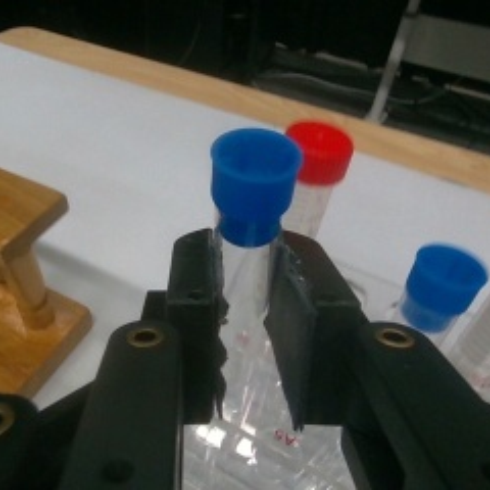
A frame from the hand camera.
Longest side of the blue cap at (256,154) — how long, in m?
The longest visible dimension of the blue cap at (256,154) is 0.019 m.
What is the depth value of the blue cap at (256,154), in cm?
Seen from the camera, the blue cap at (256,154) lies at a depth of 6.8 cm.
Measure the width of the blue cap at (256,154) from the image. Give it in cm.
The real-world width of the blue cap at (256,154) is close to 1.2 cm.
